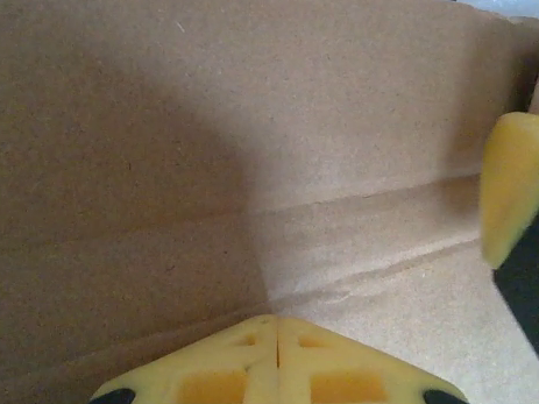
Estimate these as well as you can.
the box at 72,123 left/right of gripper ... Left
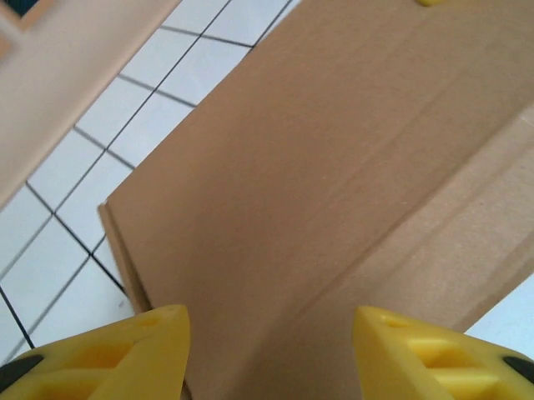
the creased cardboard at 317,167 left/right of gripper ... Right
